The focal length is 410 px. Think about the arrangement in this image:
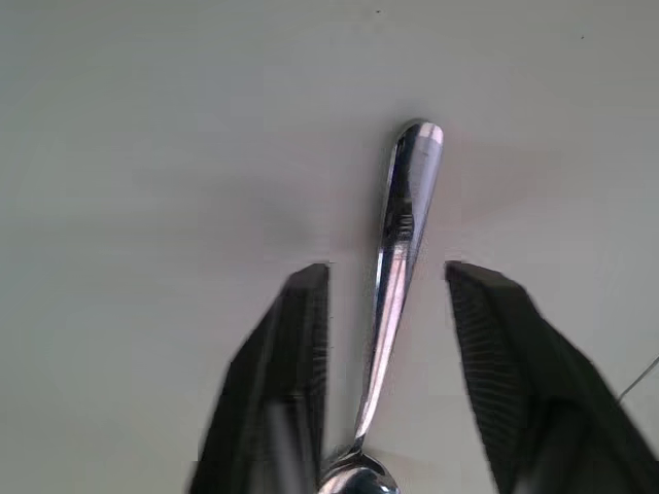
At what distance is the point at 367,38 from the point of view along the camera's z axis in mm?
92

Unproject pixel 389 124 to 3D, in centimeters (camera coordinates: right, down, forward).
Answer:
(1.6, -3.1, 10.0)

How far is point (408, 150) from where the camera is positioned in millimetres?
102

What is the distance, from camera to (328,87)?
0.311 ft

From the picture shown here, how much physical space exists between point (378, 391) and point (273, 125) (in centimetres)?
8.9

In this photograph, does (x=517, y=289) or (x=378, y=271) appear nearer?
(x=517, y=289)

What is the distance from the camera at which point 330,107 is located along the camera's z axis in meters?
0.097

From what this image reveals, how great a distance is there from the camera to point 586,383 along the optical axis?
0.211 feet

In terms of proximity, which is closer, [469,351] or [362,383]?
[469,351]

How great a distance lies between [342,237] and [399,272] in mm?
19

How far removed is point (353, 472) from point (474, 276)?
0.327 ft

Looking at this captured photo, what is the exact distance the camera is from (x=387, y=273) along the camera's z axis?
0.374 feet

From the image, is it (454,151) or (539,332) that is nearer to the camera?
(539,332)

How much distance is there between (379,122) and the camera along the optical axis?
0.327 ft

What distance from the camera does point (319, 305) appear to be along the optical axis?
0.092 metres

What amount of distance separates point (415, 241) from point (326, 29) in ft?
0.186

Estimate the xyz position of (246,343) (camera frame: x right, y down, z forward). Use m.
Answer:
(-0.014, 0.017, 0.072)

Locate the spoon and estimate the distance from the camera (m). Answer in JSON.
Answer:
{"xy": [396, 268], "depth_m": 0.113}
